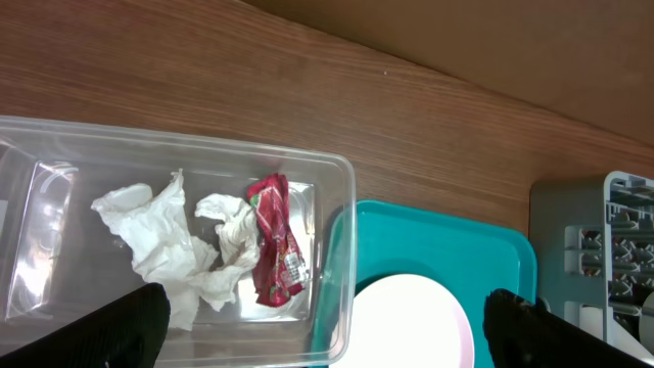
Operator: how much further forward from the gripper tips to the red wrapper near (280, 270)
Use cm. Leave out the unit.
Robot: 19.9
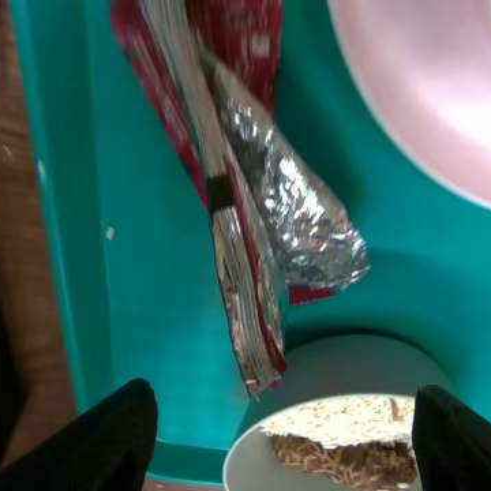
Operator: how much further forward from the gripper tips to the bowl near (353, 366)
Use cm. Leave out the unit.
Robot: 7.3
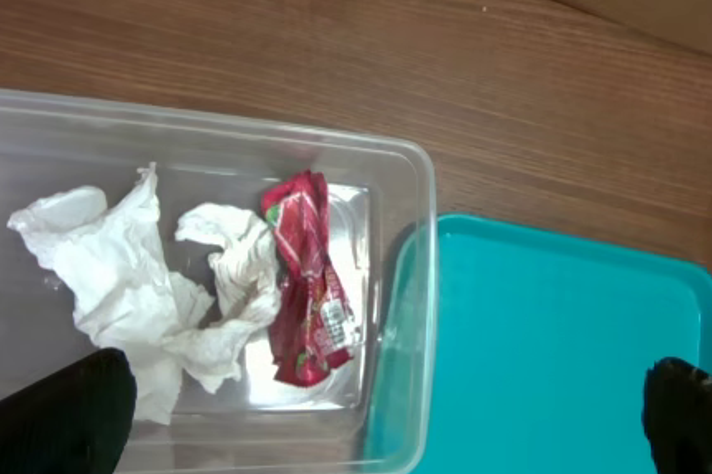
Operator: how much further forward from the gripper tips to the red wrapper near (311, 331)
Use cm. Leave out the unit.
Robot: 19.8
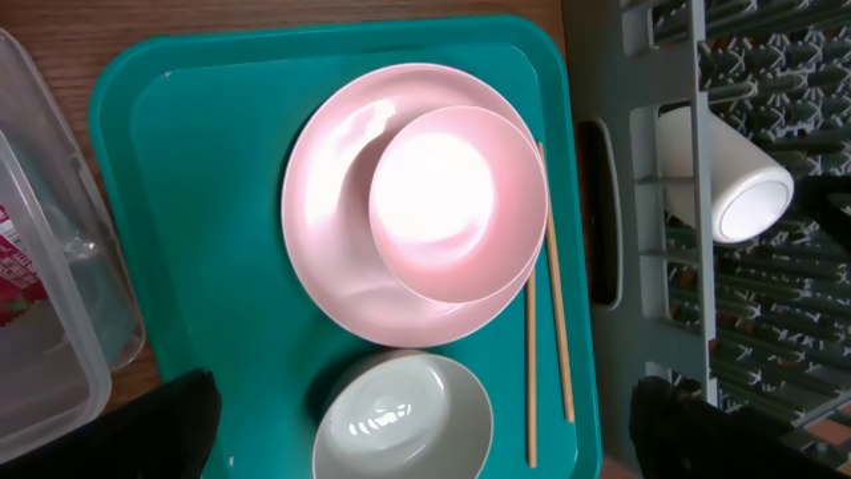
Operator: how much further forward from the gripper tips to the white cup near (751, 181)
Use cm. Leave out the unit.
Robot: 18.9
